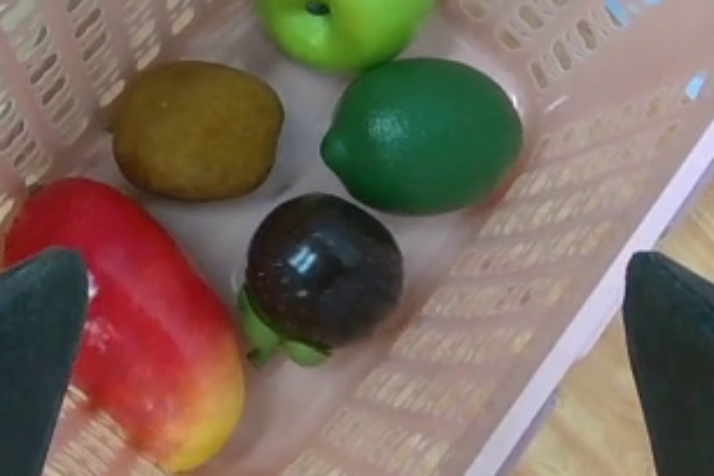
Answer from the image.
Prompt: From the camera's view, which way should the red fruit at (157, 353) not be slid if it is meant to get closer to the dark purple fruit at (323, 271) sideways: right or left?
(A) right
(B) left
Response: B

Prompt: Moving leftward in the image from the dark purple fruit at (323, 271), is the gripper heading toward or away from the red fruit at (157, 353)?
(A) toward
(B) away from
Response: A

